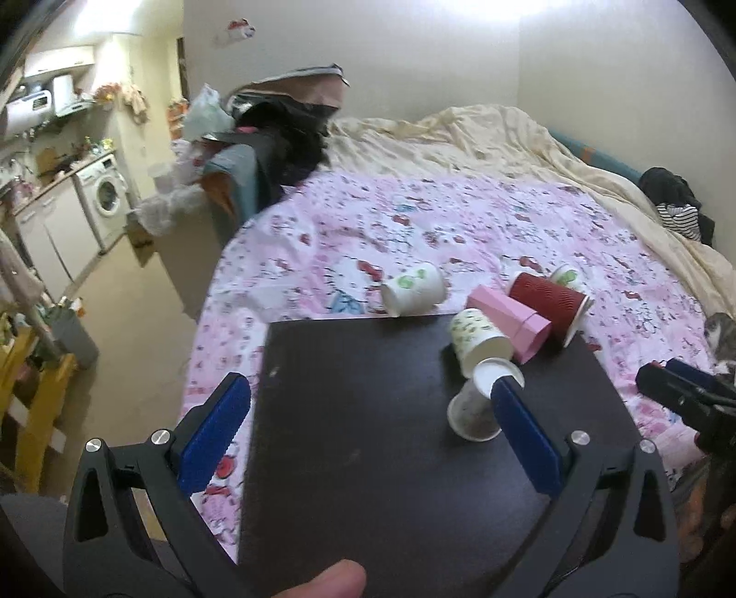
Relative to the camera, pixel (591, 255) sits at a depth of 21 inches.
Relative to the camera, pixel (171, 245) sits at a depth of 28 inches.
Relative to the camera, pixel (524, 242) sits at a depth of 22 inches.
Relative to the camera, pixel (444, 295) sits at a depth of 16 inches.
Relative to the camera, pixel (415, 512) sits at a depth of 8 inches.
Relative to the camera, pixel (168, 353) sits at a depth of 38 inches.
